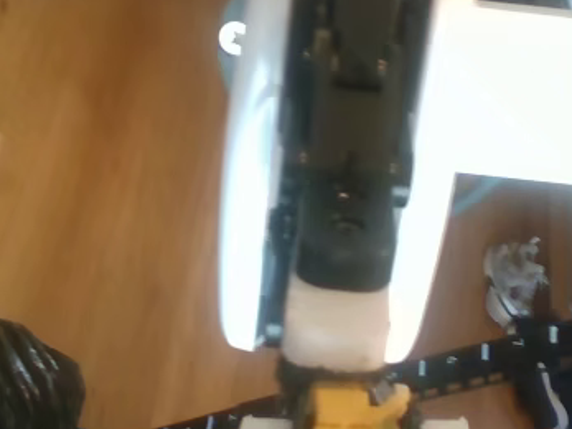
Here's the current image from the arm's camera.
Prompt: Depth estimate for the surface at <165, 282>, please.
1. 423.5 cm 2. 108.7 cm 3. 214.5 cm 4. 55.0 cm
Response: 3

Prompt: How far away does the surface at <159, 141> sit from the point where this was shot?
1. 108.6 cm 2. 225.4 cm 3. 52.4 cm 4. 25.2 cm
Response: 2

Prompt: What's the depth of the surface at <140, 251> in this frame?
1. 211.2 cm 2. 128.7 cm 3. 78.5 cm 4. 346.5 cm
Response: 1

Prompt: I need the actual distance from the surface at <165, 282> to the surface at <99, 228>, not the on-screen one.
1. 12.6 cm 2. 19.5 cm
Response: 2

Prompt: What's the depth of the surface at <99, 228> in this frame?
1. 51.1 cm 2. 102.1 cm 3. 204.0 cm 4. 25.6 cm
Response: 3

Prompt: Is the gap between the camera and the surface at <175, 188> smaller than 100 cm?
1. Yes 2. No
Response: 2

